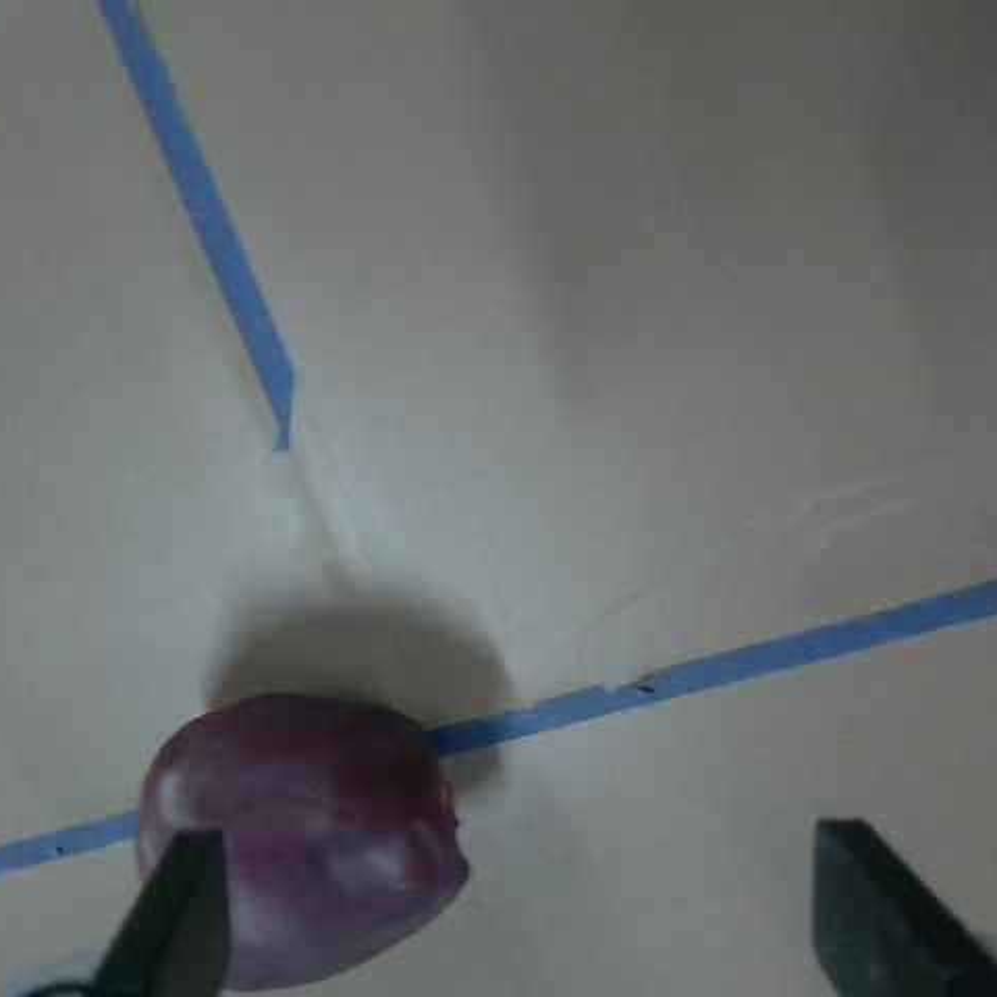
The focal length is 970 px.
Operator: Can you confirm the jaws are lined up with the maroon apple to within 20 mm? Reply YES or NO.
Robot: NO
